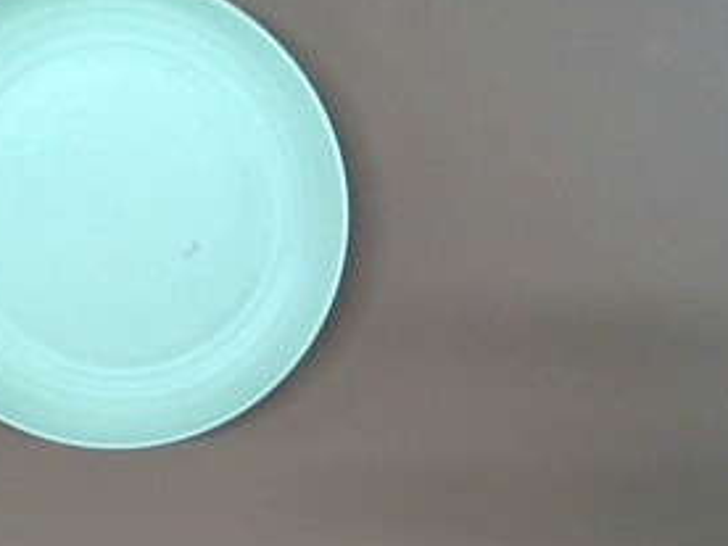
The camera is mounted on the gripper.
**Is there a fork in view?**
No, there is no fork in view.

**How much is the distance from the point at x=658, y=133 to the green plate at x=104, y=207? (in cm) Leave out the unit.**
27.2

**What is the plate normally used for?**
Serving or holding food.

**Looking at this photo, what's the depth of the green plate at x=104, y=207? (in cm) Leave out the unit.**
49.2

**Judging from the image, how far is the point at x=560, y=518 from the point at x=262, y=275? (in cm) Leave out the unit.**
20.7

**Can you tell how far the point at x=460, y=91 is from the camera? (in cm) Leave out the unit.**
50.7

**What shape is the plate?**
Round, partly cut off.

